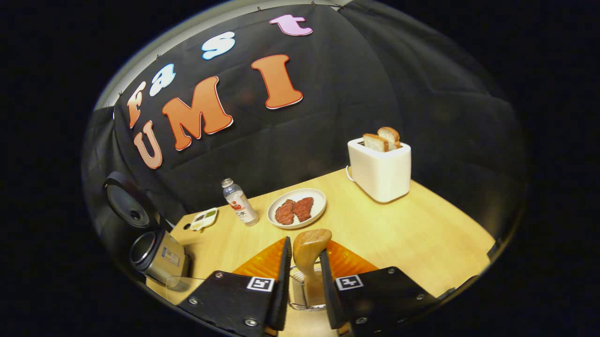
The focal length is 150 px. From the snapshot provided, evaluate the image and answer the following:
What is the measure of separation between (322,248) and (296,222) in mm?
320

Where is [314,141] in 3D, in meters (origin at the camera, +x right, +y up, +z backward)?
(0.057, 0.146, -0.632)

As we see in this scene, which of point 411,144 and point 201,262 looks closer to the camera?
point 201,262

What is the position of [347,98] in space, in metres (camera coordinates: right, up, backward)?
(0.199, 0.364, -0.564)

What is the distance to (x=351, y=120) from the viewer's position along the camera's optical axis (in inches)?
23.90

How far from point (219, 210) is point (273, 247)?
710 mm

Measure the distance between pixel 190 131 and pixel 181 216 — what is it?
659 mm

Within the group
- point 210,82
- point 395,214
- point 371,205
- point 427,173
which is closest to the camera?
point 395,214

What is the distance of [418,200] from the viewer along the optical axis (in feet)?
1.028

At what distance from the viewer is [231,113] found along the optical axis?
0.538m

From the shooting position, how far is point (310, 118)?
590mm

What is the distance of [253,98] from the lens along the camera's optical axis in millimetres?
529

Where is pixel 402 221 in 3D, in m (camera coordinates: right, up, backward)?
(0.243, -0.137, -0.282)

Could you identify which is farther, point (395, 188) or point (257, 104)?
point (257, 104)

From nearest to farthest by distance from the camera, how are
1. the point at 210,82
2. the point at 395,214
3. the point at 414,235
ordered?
the point at 414,235 < the point at 395,214 < the point at 210,82

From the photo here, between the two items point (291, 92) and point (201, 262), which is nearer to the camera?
point (201, 262)

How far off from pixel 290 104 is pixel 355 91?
30.0 centimetres

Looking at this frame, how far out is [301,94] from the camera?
0.545m

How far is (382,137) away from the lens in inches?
12.98

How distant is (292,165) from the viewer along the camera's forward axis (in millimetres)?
667

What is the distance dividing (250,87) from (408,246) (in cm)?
77.4

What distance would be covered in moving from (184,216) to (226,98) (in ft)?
2.865

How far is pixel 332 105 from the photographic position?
574mm
